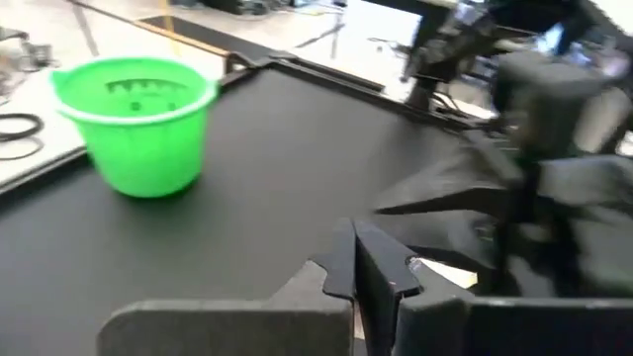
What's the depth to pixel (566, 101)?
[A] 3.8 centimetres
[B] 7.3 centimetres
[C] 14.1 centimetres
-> C
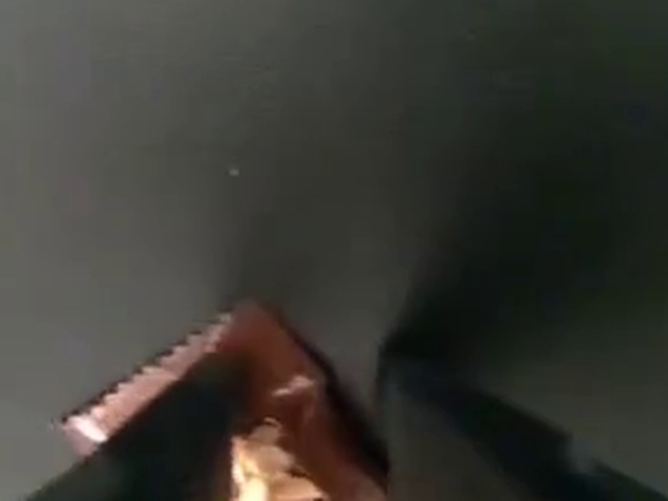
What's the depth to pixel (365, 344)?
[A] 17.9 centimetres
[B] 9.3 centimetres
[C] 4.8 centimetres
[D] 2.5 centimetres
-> B
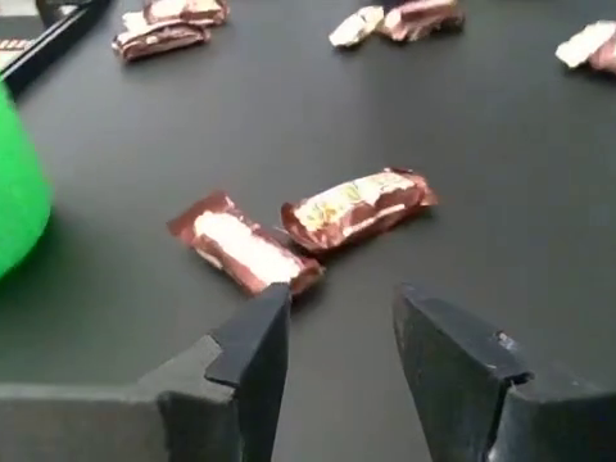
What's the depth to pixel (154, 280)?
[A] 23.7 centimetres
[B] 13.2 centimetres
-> A
